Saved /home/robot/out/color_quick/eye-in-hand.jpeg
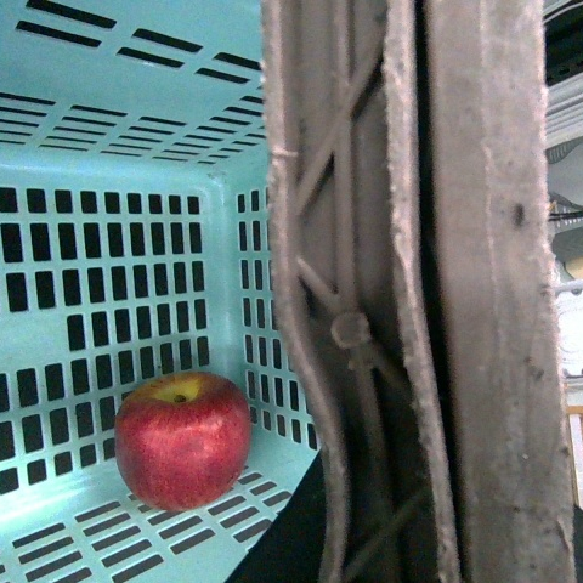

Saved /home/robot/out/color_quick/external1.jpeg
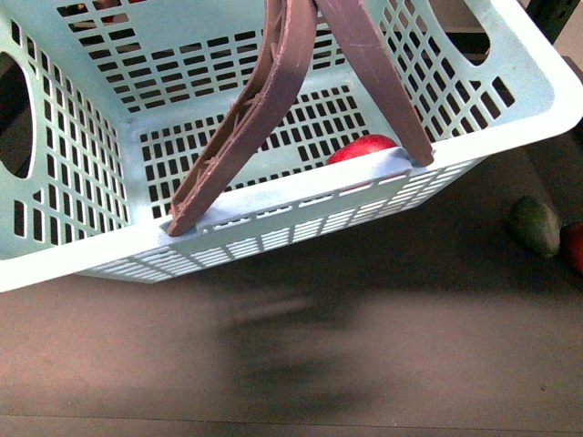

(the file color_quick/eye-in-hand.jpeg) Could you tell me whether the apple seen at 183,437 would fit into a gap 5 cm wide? Nope
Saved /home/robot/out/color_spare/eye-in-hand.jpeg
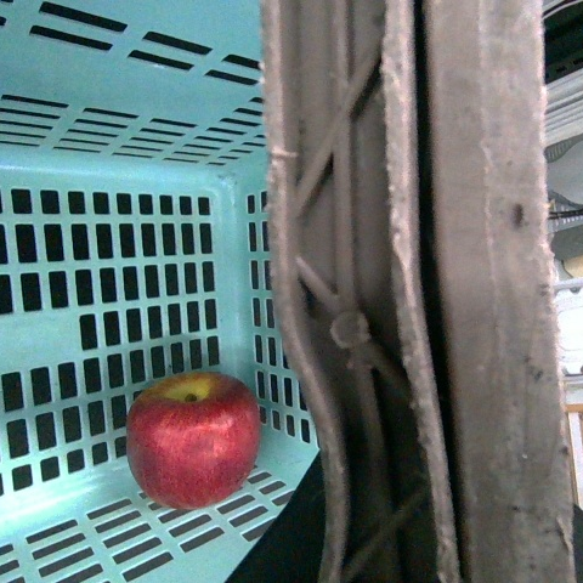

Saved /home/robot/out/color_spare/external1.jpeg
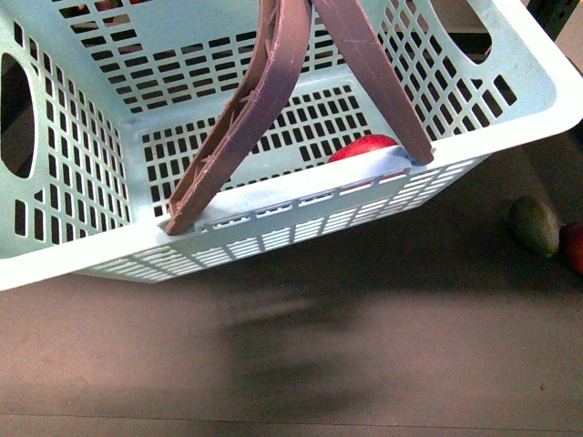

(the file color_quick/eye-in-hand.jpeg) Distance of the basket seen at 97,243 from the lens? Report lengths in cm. 29.4 cm or so.
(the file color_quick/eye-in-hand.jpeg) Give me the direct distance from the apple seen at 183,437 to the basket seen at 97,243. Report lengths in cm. I'd say 13.0 cm.
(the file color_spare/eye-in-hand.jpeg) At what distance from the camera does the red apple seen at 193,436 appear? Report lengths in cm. Looks like 26.8 cm.
